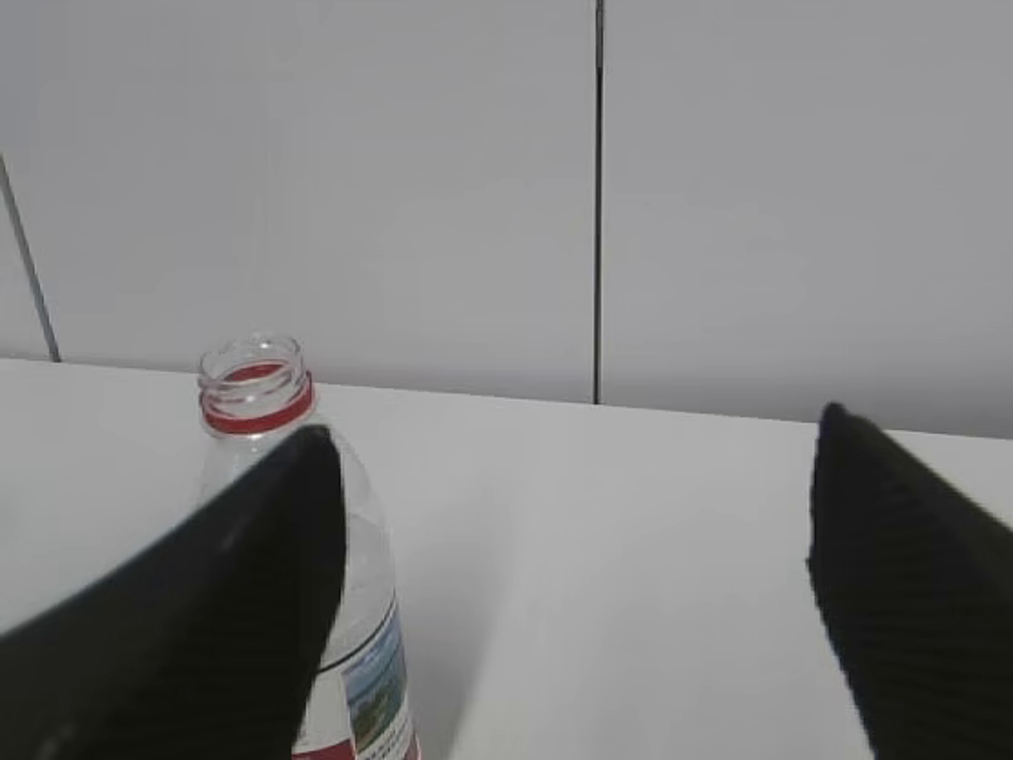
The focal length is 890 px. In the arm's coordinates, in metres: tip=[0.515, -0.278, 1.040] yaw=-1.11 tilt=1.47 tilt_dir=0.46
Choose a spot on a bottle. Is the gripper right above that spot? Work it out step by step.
Bottle: pixel (367, 571)
Going straight down, the gripper lands: below the image
Offset right in the image ≈ -0.061 m
Offset up in the image ≈ 0.116 m
Image right, in the arm's axes = (cos(yaw), sin(yaw)) = (cos(-1.11), sin(-1.11)) = (0.445, -0.896)
Image up, in the arm's axes = (-sin(yaw), cos(yaw)) = (0.896, 0.445)
Move = offset right · image right + offset up · image up = -0.061 · (0.445, -0.896) + 0.116 · (0.896, 0.445) = (0.077, 0.106) m
Goal = tip + move = (0.515, -0.278) + (0.077, 0.106) = (0.592, -0.172) m
Distance to move = √(0.077² + 0.106²) = 0.131 m
Lined up (within 0.02 m)? 0.131 ≥ 0.02, so no
